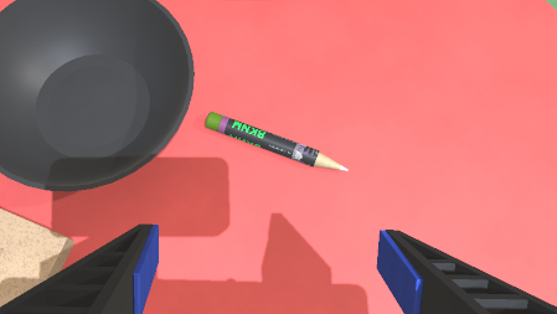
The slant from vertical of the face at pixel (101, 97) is 90 deg.
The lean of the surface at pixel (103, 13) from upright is 35 deg.
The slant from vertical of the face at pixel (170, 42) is 29 deg.
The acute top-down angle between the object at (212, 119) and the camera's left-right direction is 21 deg.
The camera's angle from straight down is 20 deg.
